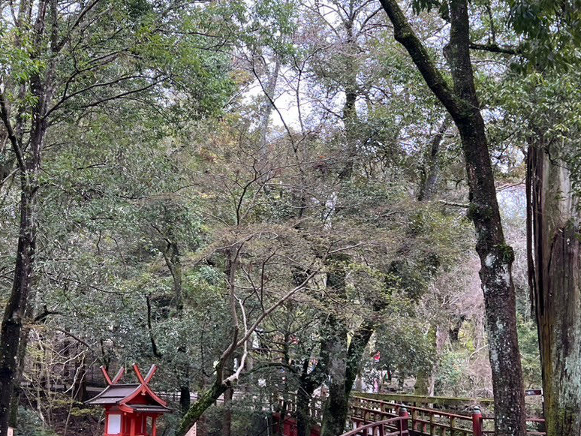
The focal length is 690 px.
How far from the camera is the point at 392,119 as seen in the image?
15.4 metres

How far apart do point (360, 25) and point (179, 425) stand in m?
11.2

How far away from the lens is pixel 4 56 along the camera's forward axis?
7.16m

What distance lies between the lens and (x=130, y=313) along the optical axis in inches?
644

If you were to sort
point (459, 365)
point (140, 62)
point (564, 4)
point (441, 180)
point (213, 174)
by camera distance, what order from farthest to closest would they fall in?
1. point (459, 365)
2. point (441, 180)
3. point (213, 174)
4. point (140, 62)
5. point (564, 4)

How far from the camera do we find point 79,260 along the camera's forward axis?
13.8m

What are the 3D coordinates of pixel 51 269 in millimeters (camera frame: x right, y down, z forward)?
(-4887, 1057, 13677)

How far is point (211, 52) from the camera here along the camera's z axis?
11081mm

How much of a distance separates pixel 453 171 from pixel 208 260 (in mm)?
6469

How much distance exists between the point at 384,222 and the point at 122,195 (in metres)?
5.33

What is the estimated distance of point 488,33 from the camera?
43.2 ft

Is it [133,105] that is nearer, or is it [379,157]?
[133,105]

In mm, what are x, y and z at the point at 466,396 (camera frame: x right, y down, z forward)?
(7602, 7768, 30788)

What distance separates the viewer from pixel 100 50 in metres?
9.96

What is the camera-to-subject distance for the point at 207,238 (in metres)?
15.2

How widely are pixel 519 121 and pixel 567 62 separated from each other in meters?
3.09

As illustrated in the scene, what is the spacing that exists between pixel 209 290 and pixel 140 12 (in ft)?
22.6

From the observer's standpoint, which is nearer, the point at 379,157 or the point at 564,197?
the point at 564,197

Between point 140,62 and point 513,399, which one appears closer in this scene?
point 513,399

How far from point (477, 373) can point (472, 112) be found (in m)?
27.6

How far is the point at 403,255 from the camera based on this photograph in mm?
14304

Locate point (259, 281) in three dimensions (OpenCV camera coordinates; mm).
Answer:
(-676, 1321, 14447)

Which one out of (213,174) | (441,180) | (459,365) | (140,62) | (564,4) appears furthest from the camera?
(459,365)
